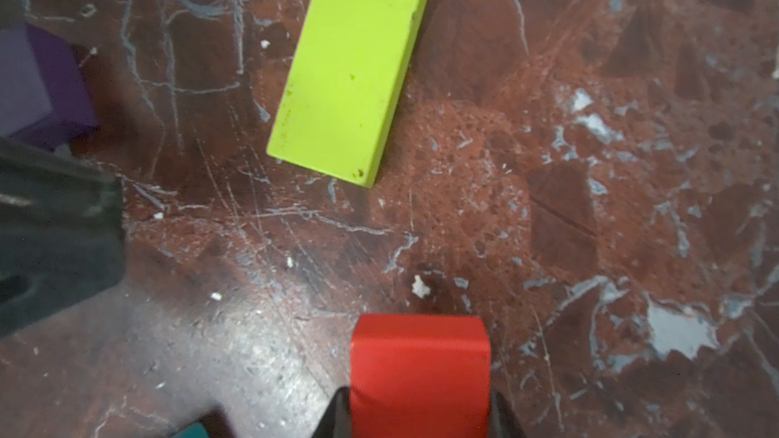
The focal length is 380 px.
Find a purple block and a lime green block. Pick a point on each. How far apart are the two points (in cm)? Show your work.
Purple block: at (14, 91), depth ≈ 10.9 cm
Lime green block: at (366, 9), depth ≈ 10.5 cm
Offset across the image ≈ 10.4 cm
Depth offset = 10.9 - 10.5 = 0.4 cm
Total distance = sqrt(offset across the image^2 + depth offset^2) = sqrt(10.4^2 + 0.4^2) = 10.4 cm
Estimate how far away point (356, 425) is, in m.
0.08
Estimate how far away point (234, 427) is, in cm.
11.9
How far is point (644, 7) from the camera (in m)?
0.12
